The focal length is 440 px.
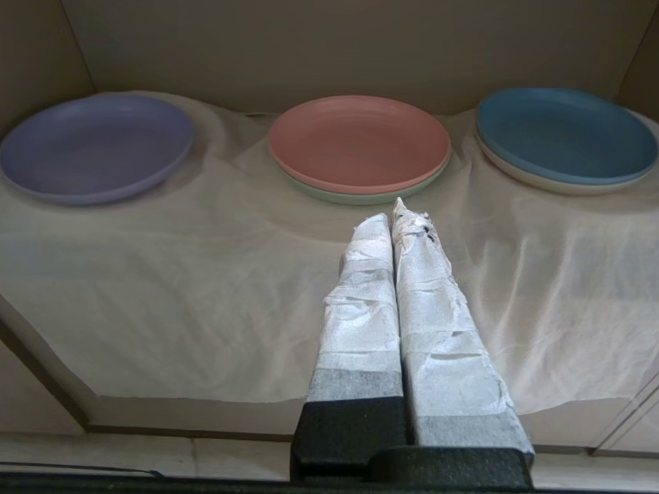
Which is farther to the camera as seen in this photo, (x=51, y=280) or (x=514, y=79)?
(x=514, y=79)

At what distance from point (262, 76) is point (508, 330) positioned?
0.484m

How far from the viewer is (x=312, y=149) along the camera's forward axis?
0.503 meters

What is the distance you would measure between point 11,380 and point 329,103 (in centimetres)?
54.3

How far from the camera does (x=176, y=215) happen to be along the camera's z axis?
0.446 metres

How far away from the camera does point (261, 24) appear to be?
1.981ft

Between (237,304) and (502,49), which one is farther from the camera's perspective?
(502,49)

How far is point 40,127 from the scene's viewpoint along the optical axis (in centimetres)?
52.8

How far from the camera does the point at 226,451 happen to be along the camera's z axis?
72.9 cm

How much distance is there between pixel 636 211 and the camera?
41.3 cm

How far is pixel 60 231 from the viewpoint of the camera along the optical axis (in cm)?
44.0

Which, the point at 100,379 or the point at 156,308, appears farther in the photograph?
the point at 100,379

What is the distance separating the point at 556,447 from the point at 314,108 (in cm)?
64.7

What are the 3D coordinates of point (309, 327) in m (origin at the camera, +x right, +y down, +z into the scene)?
(-0.020, 0.082, 0.454)

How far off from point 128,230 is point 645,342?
0.562 metres

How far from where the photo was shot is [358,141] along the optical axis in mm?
518

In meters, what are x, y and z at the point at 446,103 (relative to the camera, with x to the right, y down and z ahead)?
(0.176, -0.215, 0.652)

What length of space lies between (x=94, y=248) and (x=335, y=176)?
0.248 meters

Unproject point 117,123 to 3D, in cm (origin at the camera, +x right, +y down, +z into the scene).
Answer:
(-26.1, -15.2, 56.1)

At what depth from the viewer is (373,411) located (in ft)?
0.239

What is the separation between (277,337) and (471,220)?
0.766 feet
